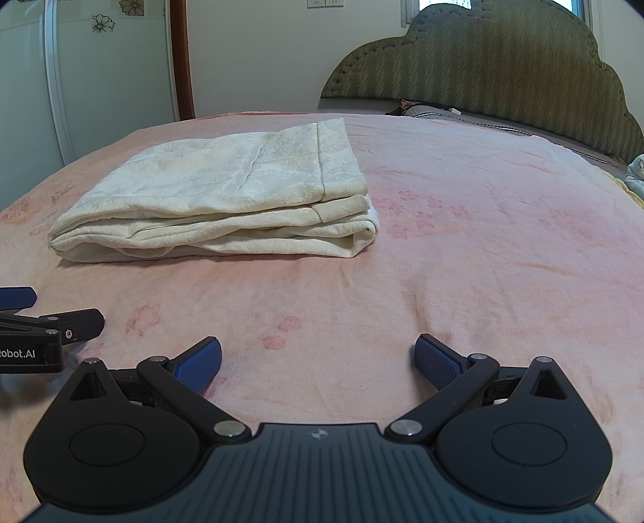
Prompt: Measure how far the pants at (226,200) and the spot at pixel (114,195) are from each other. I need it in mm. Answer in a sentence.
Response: The direct distance between the pants at (226,200) and the spot at pixel (114,195) works out to 115 mm.

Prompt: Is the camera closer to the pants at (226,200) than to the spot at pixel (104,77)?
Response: Yes

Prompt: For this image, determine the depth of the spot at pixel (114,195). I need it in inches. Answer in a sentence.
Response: From the lens, the spot at pixel (114,195) is about 8.3 in away.

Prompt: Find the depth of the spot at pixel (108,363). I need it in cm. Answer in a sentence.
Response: The spot at pixel (108,363) lies at roughly 13.2 cm from the camera.

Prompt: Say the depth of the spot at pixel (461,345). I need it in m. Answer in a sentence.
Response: The distance between the lens and the spot at pixel (461,345) is 0.142 m.

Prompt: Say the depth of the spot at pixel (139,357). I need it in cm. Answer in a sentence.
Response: In camera coordinates, the spot at pixel (139,357) has a depth of 14.0 cm.

